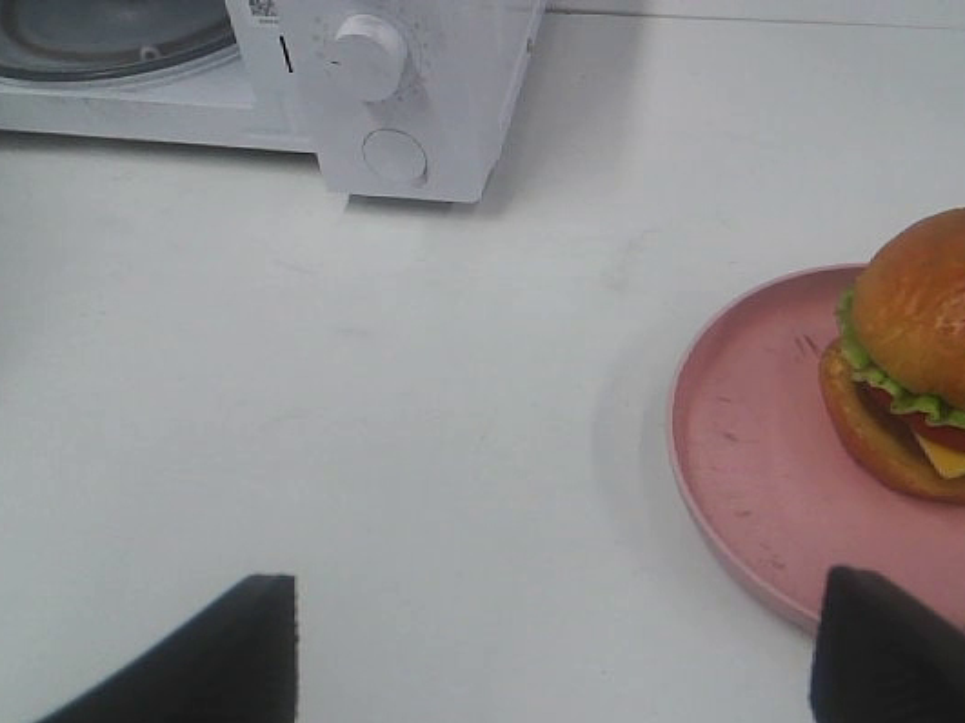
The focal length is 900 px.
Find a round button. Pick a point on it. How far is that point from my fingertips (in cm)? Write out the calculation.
Where the fingertips would meet: pixel (557, 638), depth ~ 12.0 cm
Round button: pixel (393, 153), depth ~ 49.3 cm
Ahead = object depth - fingertip depth = 49.3 - 12.0 = 37.3 cm
Right of the fingertips ~ -8.8 cm
Down from the fingertips ~ -16.6 cm
Total distance = sqrt(ahead**2 + right**2 + down**2) = sqrt(37.3**2 + (-8.8)**2 + (-16.6)**2) = 41.8 cm
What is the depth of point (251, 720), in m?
0.102
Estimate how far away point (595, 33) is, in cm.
65.1
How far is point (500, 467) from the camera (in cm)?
42.7
